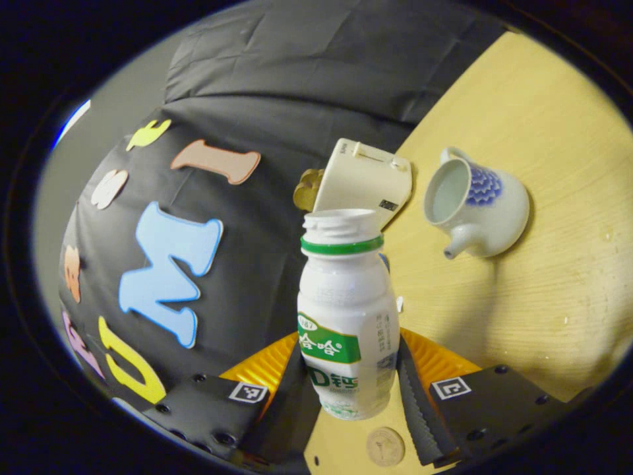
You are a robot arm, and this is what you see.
What's the camera depth reading for the bottle at 348,310?
roughly 85 mm

Between the toaster at 364,185 and the teapot at 476,204, which is at greater depth?
the toaster

Of the spot at 219,212 and the spot at 481,273, which lies nearer to the camera?
the spot at 481,273

Who is nearer to the camera, the spot at 422,328 or the spot at 370,240?
the spot at 370,240

How far off is the spot at 440,367 from the toaster at 364,185?
roughly 333 mm

